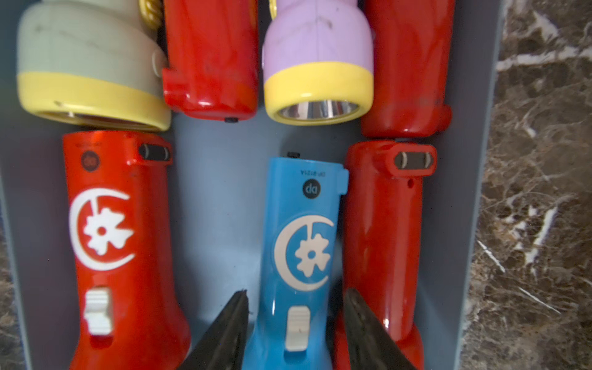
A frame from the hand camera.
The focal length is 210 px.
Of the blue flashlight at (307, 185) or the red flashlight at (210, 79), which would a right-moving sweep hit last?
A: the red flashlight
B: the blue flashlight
B
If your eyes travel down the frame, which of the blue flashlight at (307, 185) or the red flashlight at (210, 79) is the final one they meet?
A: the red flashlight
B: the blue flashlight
B
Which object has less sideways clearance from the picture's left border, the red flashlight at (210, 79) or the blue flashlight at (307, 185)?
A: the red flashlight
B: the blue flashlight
A
